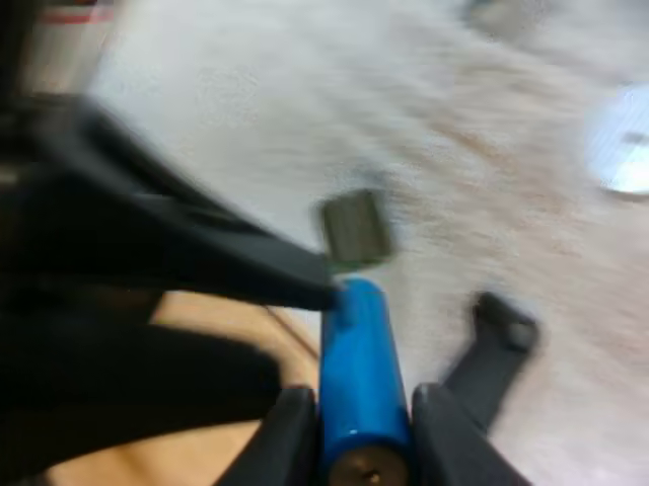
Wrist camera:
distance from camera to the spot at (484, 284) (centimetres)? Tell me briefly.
Its depth is about 33.7 centimeters.
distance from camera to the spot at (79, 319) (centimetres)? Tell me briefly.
Its depth is about 13.6 centimeters.
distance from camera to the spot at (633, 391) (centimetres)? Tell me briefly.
Its depth is about 29.2 centimeters.
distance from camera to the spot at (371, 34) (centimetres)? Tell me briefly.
Its depth is about 39.0 centimeters.
